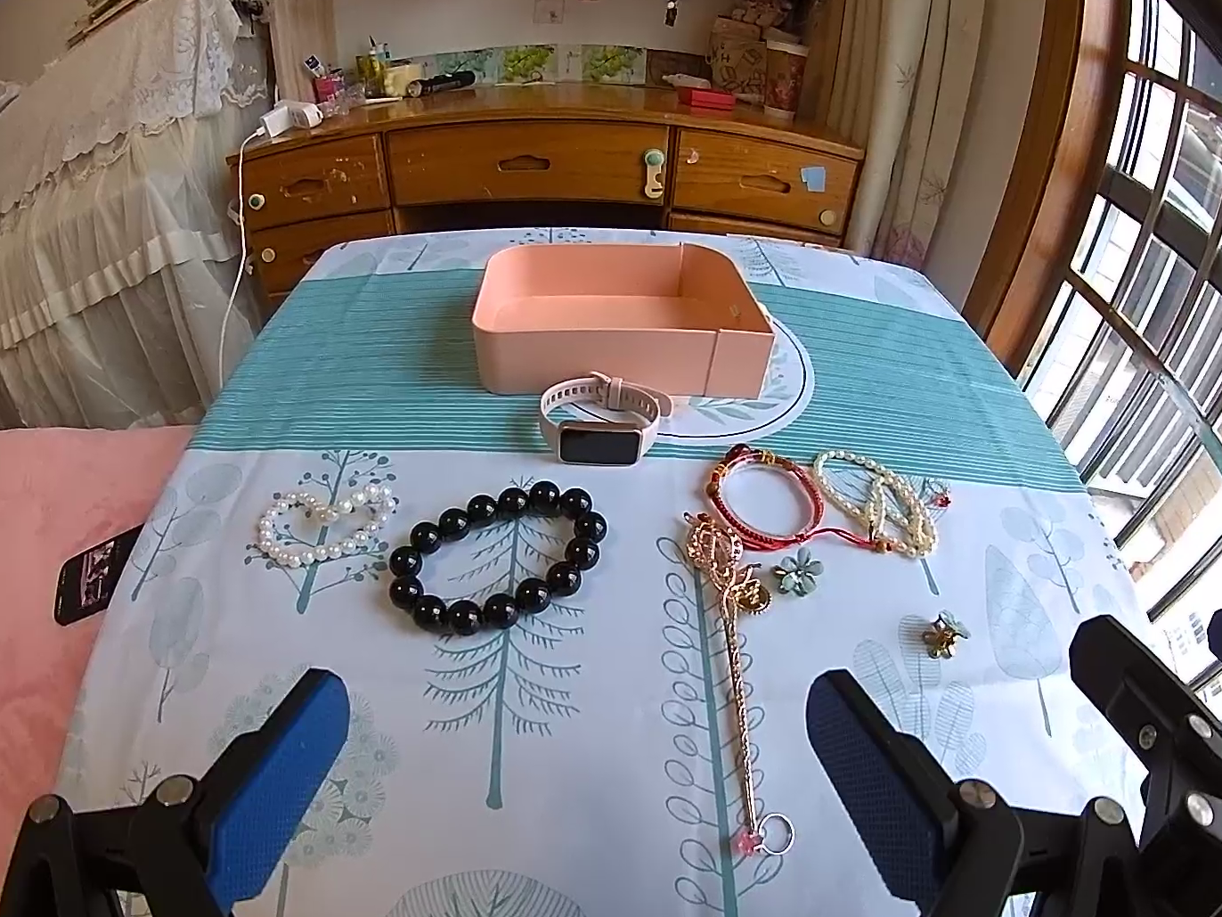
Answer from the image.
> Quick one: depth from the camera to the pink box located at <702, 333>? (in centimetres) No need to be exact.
29 cm.
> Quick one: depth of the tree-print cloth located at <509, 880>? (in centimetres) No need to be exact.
17 cm.
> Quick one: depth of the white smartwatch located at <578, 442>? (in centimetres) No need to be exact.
28 cm.
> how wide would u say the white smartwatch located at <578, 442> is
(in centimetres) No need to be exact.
7 cm.
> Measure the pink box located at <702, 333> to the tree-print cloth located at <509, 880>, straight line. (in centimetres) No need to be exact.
28 cm.
